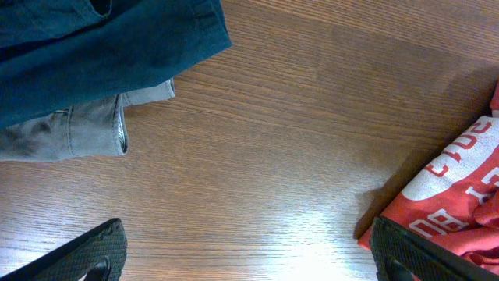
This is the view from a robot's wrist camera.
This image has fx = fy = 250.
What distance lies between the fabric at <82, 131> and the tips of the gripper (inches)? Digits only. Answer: 6.1
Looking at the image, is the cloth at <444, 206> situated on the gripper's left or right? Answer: right
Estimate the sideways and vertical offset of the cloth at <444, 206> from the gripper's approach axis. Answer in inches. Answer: right 8.3, down 4.4
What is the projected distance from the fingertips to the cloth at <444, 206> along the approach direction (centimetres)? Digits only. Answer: 14.2
